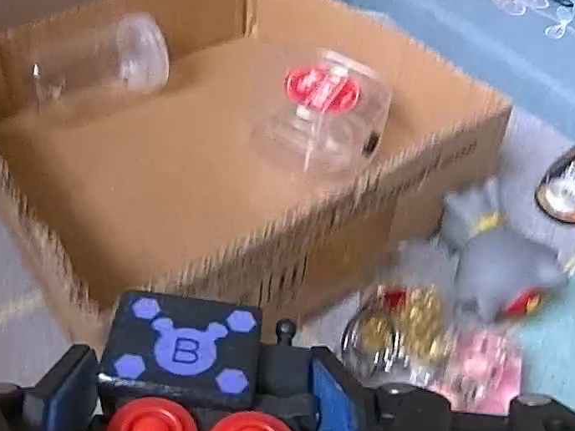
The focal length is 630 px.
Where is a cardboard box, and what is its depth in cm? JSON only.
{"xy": [155, 191], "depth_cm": 35.3}
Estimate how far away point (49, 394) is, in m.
0.107
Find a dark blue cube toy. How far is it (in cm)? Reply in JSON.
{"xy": [183, 350], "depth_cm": 13.4}
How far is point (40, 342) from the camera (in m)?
0.296
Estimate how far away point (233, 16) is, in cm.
47.9
